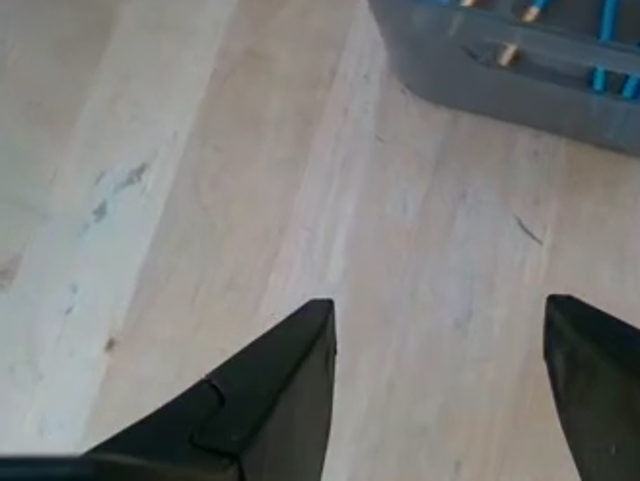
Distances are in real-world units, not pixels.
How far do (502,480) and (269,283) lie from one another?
103mm

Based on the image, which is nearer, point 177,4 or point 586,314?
point 586,314

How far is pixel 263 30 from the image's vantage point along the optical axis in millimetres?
249

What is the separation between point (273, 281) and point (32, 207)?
99 mm

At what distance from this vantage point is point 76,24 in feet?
0.861

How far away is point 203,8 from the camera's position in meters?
0.254

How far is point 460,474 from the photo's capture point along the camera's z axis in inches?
8.16

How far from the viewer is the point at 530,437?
0.674 feet

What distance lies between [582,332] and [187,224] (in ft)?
0.574

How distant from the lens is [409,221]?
0.225 metres

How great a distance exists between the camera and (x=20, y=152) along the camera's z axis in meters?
0.255

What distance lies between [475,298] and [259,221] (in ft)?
0.271

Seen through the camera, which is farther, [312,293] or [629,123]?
[312,293]

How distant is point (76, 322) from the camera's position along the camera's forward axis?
238mm

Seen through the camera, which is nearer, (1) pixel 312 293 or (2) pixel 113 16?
(1) pixel 312 293

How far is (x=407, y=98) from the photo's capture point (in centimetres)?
23.4

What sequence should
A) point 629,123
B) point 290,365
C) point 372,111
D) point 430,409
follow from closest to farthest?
point 290,365 → point 629,123 → point 430,409 → point 372,111

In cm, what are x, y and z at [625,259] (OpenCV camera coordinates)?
(10.6, 0.7, 21.0)

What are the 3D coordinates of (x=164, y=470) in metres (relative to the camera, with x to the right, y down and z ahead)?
(-0.011, 0.016, 0.045)

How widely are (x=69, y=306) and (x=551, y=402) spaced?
174mm

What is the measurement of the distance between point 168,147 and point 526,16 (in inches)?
5.74

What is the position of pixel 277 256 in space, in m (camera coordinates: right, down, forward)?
(-0.015, 0.005, 0.231)

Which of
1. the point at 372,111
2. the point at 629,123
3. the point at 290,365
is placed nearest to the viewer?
the point at 290,365
